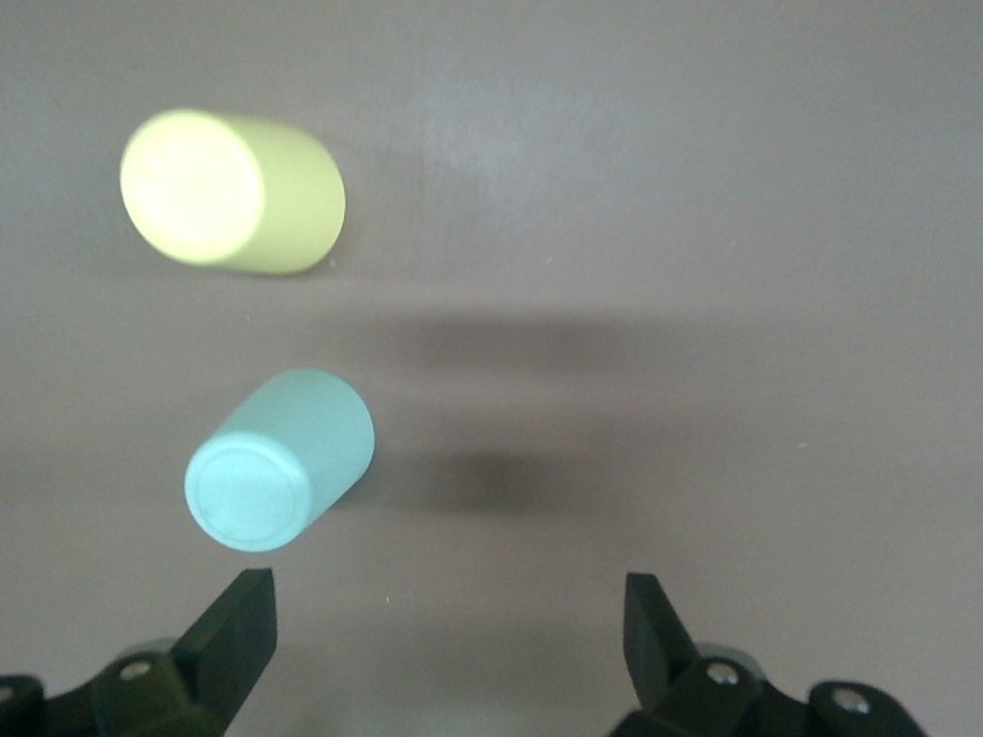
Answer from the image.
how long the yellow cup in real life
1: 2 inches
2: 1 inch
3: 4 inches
3: 4 inches
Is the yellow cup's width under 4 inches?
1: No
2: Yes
2: Yes
